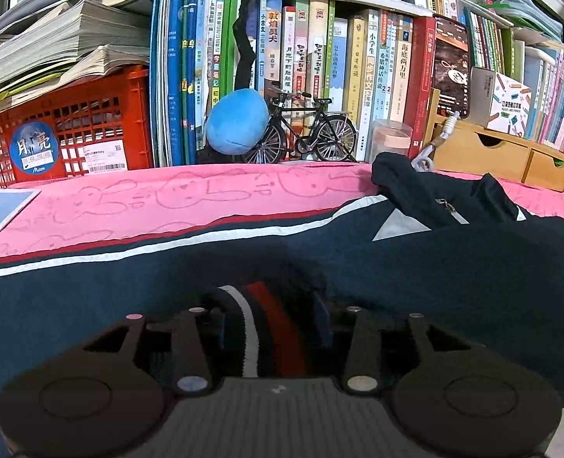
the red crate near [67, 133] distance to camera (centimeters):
27.0
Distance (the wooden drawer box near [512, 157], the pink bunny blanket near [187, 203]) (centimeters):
50.4
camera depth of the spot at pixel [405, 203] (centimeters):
24.7
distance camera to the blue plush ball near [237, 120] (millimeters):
285
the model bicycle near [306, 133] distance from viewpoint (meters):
0.363
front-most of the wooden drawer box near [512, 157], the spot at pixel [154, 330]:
spot at pixel [154, 330]
